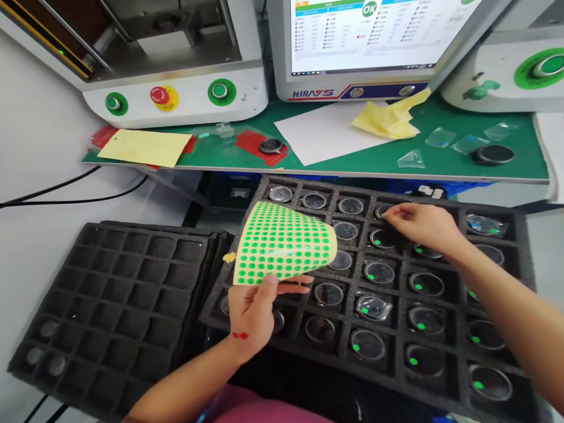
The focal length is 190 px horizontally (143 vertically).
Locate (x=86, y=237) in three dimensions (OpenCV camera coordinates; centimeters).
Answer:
(-51.0, 8.9, 43.0)

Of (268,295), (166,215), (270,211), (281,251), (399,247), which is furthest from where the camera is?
(166,215)

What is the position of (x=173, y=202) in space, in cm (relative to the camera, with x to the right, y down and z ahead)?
(-49.6, -5.4, 80.0)

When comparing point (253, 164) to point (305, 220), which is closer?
point (305, 220)

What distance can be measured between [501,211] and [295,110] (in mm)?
440

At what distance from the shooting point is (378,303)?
0.306 metres

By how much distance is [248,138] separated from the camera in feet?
1.272

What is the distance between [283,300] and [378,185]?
2.316 feet

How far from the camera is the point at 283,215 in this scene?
0.887ft

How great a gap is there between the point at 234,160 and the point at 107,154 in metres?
0.299

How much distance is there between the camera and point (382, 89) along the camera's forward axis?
1.358ft

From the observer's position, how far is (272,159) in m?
0.360

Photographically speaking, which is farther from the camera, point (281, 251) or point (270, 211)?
point (270, 211)

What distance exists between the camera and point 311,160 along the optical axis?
1.145ft

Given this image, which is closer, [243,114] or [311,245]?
[311,245]

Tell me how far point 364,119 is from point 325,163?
12.5 cm

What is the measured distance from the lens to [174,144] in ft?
1.232

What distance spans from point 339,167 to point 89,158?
57.5 cm

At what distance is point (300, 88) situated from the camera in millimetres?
366

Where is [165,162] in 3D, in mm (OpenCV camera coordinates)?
(-242, -133, 361)

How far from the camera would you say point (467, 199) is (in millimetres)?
886

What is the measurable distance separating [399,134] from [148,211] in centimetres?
81.0

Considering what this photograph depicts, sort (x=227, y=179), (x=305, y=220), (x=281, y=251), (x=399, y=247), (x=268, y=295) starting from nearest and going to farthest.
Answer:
(x=268, y=295) < (x=281, y=251) < (x=305, y=220) < (x=399, y=247) < (x=227, y=179)
